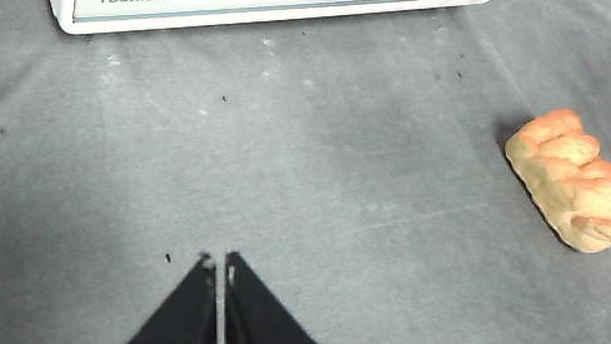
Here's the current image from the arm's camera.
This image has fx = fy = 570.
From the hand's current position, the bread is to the right.
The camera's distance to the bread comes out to 41.0 cm.
